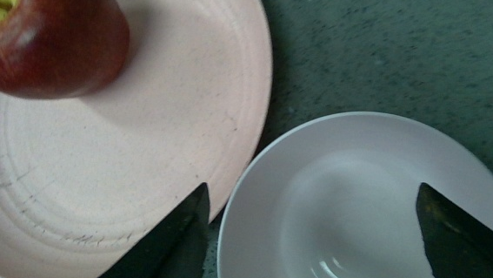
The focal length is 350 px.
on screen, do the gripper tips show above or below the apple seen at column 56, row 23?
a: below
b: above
a
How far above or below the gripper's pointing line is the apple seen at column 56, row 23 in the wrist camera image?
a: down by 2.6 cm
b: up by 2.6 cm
b
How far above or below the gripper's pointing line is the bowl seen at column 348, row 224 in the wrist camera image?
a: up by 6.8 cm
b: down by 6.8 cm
b
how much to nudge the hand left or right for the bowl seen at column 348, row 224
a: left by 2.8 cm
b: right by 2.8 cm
b
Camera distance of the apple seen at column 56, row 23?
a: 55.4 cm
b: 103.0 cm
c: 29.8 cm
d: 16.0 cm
d
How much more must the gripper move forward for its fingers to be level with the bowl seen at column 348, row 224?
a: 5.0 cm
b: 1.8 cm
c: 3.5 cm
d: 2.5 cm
a
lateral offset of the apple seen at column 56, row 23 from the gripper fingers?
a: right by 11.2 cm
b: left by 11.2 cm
b
